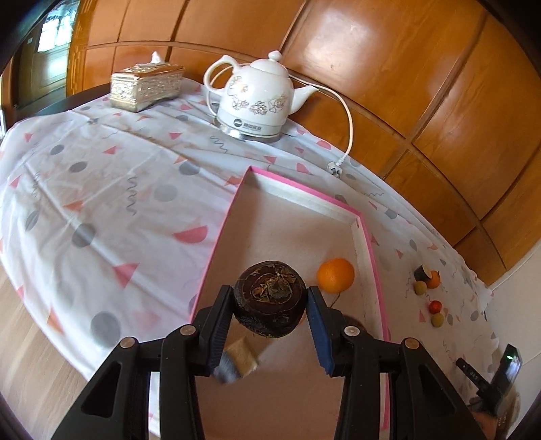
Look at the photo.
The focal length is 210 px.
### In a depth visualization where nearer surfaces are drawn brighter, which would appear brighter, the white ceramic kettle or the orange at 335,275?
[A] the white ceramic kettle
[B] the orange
[B] the orange

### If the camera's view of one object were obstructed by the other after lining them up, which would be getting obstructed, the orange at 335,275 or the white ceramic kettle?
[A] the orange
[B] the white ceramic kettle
[B] the white ceramic kettle

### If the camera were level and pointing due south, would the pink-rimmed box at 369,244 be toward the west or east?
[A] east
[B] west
[B] west

